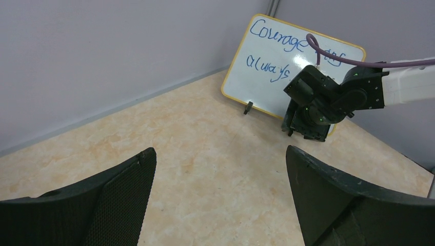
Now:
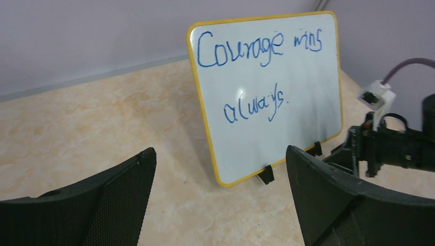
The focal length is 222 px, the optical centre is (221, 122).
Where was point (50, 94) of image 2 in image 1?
[23, 151]
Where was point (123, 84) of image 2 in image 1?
[94, 130]
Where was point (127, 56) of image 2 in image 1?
[96, 104]
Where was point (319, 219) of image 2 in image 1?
on the gripper
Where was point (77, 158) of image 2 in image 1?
hidden
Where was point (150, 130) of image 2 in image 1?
hidden
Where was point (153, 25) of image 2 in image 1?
[116, 74]
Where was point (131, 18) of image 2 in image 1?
[94, 71]
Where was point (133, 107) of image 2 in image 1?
[106, 149]
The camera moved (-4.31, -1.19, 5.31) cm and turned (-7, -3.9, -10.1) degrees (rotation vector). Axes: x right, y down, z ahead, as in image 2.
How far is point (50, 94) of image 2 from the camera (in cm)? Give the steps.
Same point in image 1: (23, 151)
Lens distortion: small
Without the rotation = (23, 151) rotated by (7, 3.9, 10.1) degrees = (49, 91)
Shift in y = 91 - 94 = -3 px, too small to triangulate
Depth by eye: about 45.5 cm
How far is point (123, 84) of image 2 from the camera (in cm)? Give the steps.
Same point in image 1: (94, 130)
Lens distortion: small
Without the rotation = (94, 130) rotated by (7, 3.9, 10.1) degrees = (115, 83)
Shift in x = 115 - 123 = -8 px, too small to triangulate
Depth by eye: about 51.0 cm
